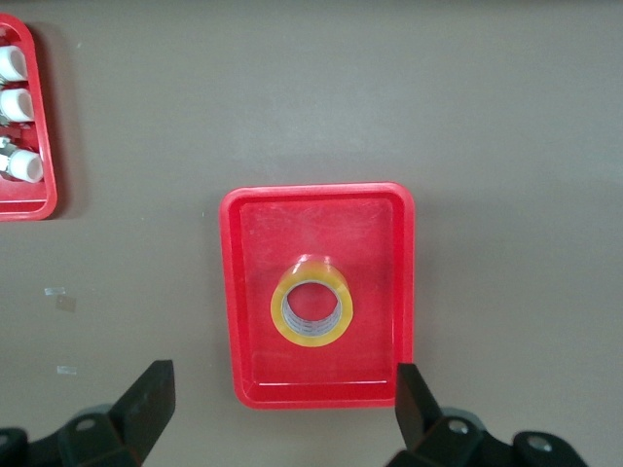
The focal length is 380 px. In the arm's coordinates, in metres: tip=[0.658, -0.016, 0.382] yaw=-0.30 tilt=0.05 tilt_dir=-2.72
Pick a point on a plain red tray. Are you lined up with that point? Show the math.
Plain red tray: pixel (357, 224)
Where the gripper would land: (313, 237)
Error right in the picture ≈ 0.063 m
Error up in the picture ≈ 0.019 m
Picture right, in the arm's axes = (cos(yaw), sin(yaw)) = (cos(-0.30), sin(-0.30)) = (0.955, -0.296)
Picture up, in the arm's axes = (-sin(yaw), cos(yaw)) = (0.296, 0.955)
Move = error right × picture right + error up × picture up = 0.063 × (0.955, -0.296) + 0.019 × (0.296, 0.955) = (0.066, -0.001) m
Target = tip + move = (0.658, -0.016) + (0.066, -0.001) = (0.724, -0.017) m
Length of the move = √(0.066² + (-0.001)²) = 0.066 m
Lined up (within 0.02 m)? 0.066 ≥ 0.02, so no
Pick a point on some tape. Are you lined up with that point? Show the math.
Tape: pixel (306, 333)
Where the gripper would land: (313, 237)
Error right in the picture ≈ -0.011 m
Error up in the picture ≈ -0.131 m
Picture right, in the arm's axes = (cos(yaw), sin(yaw)) = (cos(-0.30), sin(-0.30)) = (0.955, -0.296)
Picture up, in the arm's axes = (-sin(yaw), cos(yaw)) = (0.296, 0.955)
Move = error right × picture right + error up × picture up = -0.011 × (0.955, -0.296) + (-0.131) × (0.296, 0.955) = (-0.049, -0.122) m
Target = tip + move = (0.658, -0.016) + (-0.049, -0.122) = (0.609, -0.138) m
Length of the move = √((-0.049)² + (-0.122)²) = 0.131 m
Lined up (within 0.02 m)? 0.131 ≥ 0.02, so no
